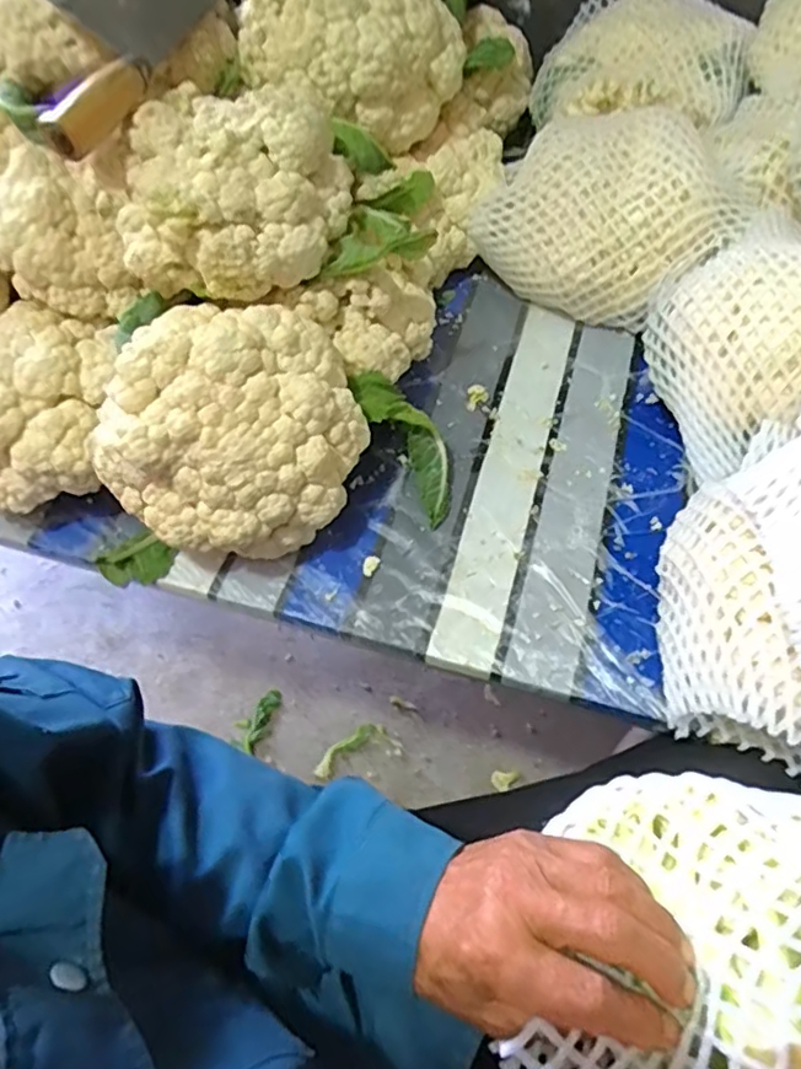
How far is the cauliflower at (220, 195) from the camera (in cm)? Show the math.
Edges: (117, 212), (350, 211)
True size ≈ 16.9 cm
Size in pixels = √((350 - 117)² + (212 - 211)²) = 233 px
Focal length ≈ 680 px
Distance from the camera = focal length · true size / size in pixels = 680 · 16.9 / 233 = 49.3 cm
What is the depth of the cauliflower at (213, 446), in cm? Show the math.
Edges: (92, 433), (369, 433)
True size ≈ 20.1 cm
Size in pixels = 369 - 92 = 277 px
Distance from the camera = focal length · true size / size in pixels = 680 · 20.1 / 277 = 49.3 cm
